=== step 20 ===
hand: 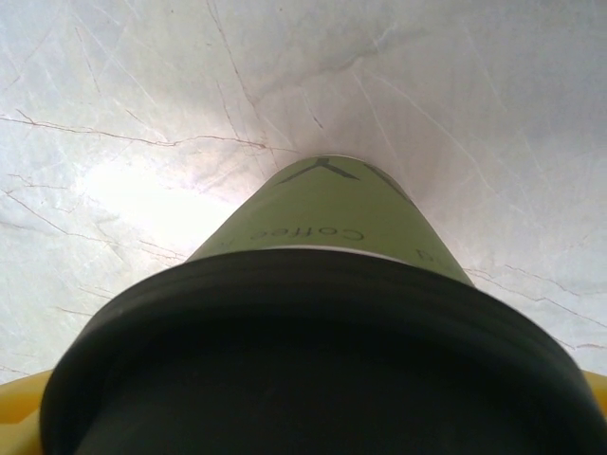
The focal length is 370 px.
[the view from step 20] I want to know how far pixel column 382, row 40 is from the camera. 0.125 metres
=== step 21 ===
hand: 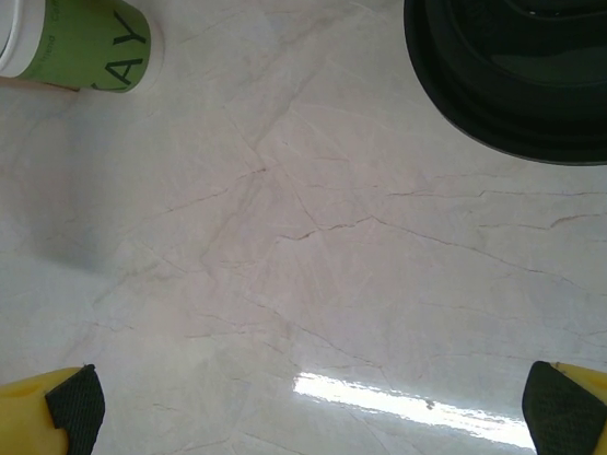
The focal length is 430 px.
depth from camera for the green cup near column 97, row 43 0.285 metres
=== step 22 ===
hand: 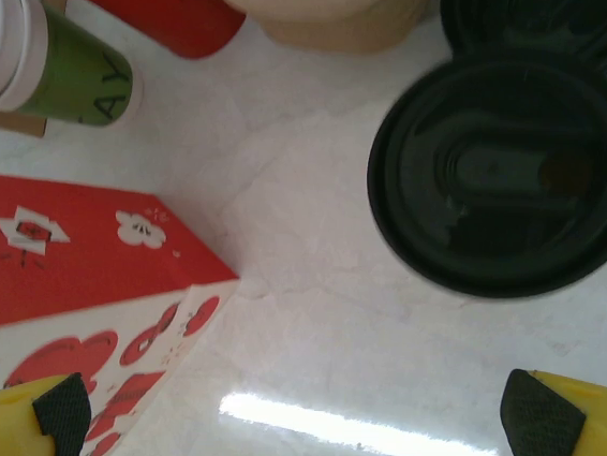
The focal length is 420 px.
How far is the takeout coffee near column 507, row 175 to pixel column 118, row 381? 0.251 metres
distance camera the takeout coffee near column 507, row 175 0.138 metres
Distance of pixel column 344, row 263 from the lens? 0.282 metres
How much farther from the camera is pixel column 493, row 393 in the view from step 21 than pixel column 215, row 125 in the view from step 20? 0.070 metres
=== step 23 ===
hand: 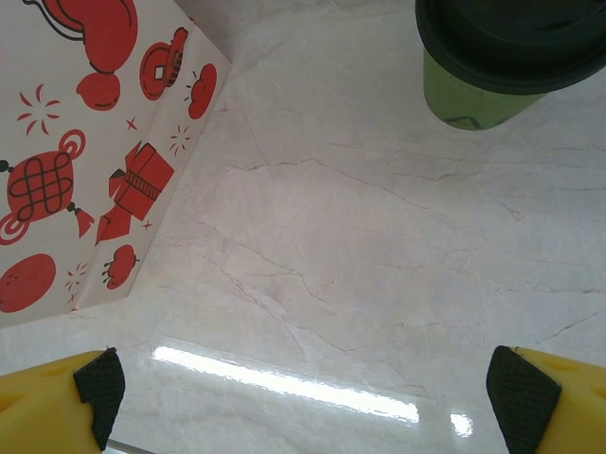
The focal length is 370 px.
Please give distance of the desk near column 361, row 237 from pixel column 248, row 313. 0.102 metres
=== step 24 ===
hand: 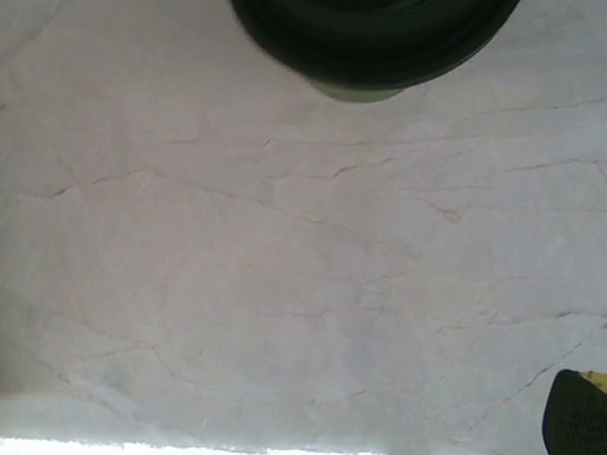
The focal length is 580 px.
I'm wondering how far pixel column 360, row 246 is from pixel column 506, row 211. 0.066 metres
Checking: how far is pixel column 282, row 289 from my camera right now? 0.274 metres
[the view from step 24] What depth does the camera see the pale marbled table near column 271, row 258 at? 0.274 metres
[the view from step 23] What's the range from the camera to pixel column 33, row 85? 0.159 metres
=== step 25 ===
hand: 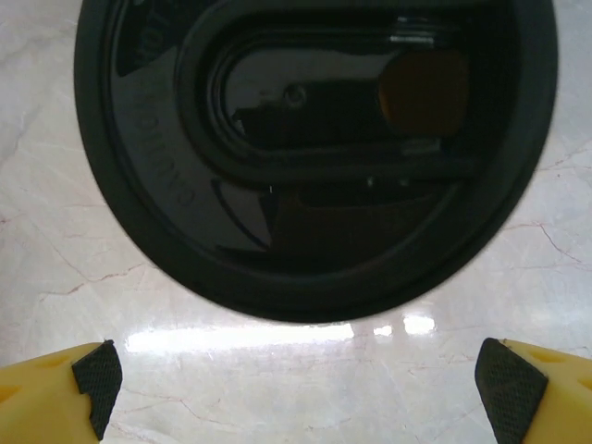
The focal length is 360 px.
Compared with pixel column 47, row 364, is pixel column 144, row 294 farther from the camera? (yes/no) yes
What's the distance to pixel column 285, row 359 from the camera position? 0.202 metres
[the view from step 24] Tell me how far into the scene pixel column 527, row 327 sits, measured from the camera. 0.268 metres
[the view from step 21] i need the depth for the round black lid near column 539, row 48 0.093 metres
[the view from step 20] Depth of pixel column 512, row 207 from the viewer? 0.146 metres
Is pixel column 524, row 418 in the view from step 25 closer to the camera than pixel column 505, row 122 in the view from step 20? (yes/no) yes
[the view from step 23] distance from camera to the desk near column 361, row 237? 0.267 metres
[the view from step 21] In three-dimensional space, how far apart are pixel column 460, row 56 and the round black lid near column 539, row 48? 0.017 metres
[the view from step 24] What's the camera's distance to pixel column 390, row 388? 0.272 metres
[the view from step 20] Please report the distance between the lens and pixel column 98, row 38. 0.135 metres
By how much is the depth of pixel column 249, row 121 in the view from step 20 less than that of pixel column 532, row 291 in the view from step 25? 0.037 metres
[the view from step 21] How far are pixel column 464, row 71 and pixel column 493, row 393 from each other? 0.175 metres
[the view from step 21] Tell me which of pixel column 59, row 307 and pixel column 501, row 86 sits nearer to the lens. pixel column 501, row 86
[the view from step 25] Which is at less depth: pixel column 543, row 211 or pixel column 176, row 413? pixel column 543, row 211
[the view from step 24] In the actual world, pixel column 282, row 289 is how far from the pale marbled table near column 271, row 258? 0.015 metres
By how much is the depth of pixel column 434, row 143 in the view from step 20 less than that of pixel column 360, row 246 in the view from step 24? 0.132 metres
